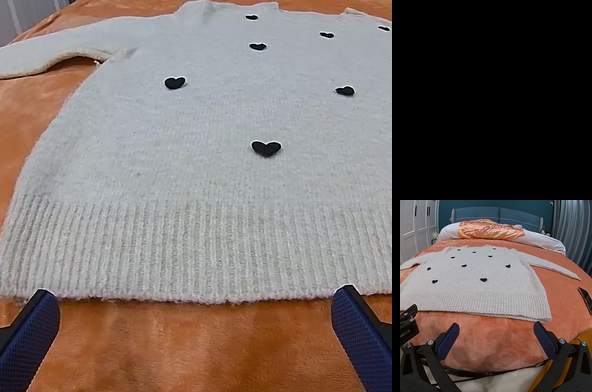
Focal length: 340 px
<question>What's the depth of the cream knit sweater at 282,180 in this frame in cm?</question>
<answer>19.7</answer>
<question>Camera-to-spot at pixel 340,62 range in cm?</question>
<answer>32.6</answer>
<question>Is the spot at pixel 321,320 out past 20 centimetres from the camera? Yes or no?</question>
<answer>No</answer>
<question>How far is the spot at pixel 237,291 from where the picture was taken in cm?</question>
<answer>14.9</answer>
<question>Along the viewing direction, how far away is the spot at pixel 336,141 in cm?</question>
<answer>22.3</answer>
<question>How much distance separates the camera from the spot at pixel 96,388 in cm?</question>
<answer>12.8</answer>
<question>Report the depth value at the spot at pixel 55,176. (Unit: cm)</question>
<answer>20.9</answer>
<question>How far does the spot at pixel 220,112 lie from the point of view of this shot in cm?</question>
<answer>25.7</answer>
